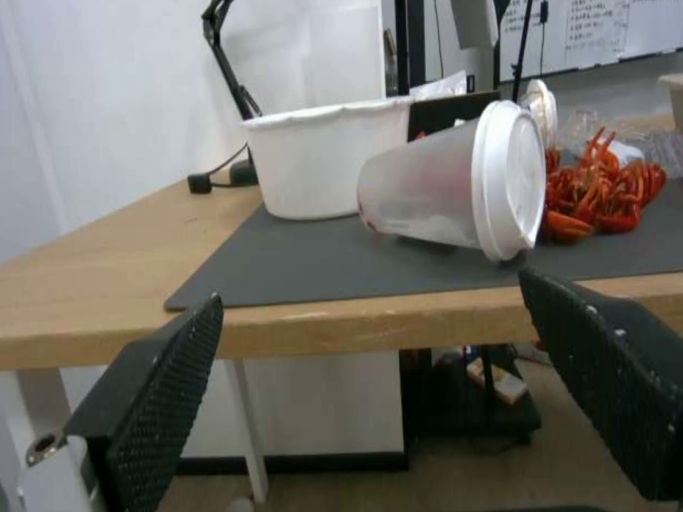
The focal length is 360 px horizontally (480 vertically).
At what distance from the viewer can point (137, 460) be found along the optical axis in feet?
0.241

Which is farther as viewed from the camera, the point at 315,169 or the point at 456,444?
the point at 456,444

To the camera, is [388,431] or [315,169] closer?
[315,169]

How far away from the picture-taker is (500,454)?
111.3 cm

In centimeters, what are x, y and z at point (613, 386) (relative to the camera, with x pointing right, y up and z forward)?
(6.0, -2.2, 7.9)

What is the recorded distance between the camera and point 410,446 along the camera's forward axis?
3.782 ft

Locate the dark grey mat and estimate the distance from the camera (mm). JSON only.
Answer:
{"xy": [294, 265], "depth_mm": 324}

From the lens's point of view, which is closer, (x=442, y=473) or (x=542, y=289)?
(x=542, y=289)

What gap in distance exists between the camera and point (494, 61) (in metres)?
2.399

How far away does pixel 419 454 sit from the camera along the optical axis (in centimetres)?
114.3

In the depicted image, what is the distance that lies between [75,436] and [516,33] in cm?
280.4

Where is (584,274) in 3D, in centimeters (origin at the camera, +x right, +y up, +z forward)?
(16.8, -0.9, 24.8)

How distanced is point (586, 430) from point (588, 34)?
6.721 ft

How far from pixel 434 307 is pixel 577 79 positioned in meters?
2.924

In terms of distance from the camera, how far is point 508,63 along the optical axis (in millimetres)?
2396

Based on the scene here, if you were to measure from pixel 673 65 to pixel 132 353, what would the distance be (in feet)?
11.222

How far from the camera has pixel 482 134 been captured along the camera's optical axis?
24.0 centimetres

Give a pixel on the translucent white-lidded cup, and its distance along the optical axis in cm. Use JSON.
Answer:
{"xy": [456, 183], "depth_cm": 25.4}

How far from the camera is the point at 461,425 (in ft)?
3.747
